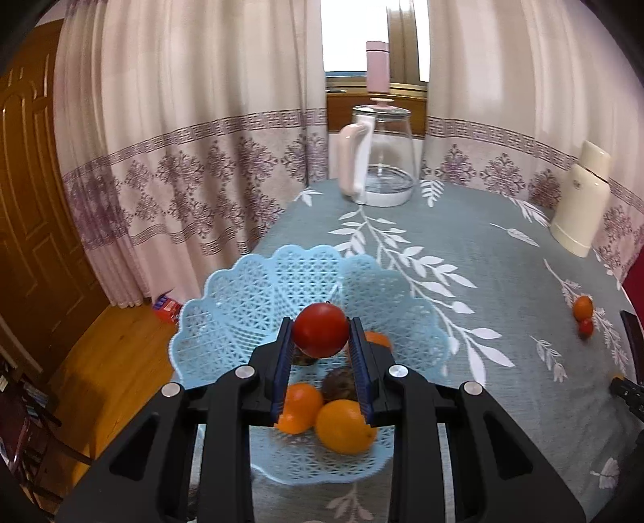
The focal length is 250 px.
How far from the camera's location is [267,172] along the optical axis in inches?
26.20

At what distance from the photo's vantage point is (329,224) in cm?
40.0

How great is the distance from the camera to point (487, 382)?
0.179 metres

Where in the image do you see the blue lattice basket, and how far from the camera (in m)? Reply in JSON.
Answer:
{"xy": [226, 317], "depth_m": 0.214}

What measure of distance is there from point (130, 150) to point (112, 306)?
1.081 m

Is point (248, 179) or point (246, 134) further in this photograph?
point (248, 179)

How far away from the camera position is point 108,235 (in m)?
0.931

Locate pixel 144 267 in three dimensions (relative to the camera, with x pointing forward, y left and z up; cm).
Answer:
(101.2, 87.3, -2.0)

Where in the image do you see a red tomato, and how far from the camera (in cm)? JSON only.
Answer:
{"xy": [320, 329], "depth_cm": 10.6}

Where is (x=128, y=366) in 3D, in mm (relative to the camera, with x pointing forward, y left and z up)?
(901, 975, -525)

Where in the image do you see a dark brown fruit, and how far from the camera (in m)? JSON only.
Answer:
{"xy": [339, 384], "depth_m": 0.170}

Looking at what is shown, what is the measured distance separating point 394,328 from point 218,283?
17.0 centimetres

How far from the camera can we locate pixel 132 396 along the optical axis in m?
0.776

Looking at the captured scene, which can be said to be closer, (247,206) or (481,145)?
(481,145)

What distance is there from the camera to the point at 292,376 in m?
0.198

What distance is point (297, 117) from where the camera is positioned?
55.3 cm

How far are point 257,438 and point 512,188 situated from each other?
2.524 feet

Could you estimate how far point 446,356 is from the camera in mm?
163

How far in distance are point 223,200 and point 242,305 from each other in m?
0.622

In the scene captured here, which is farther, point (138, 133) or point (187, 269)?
point (187, 269)
